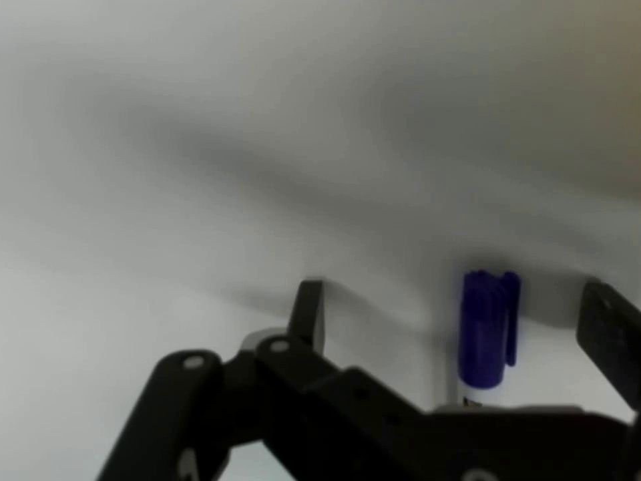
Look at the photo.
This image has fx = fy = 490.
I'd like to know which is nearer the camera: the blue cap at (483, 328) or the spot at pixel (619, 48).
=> spot at pixel (619, 48)
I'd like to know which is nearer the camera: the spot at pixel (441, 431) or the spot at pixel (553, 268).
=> spot at pixel (441, 431)
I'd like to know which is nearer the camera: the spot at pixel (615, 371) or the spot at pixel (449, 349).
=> spot at pixel (615, 371)
